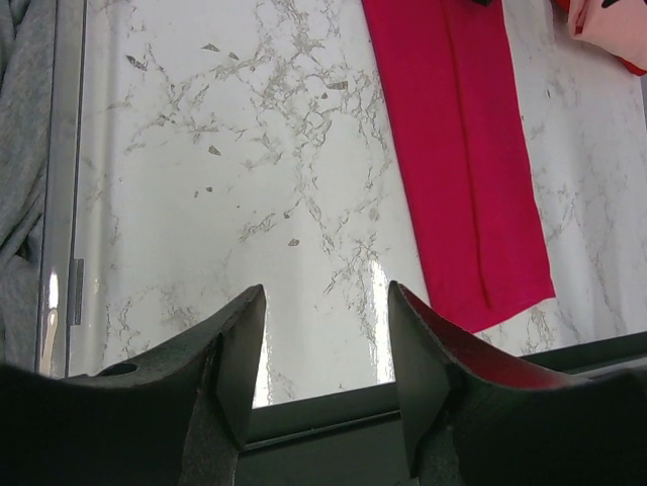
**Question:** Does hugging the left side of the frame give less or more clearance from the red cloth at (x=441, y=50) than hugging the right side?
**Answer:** more

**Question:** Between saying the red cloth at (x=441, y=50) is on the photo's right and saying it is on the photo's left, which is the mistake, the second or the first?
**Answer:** the second

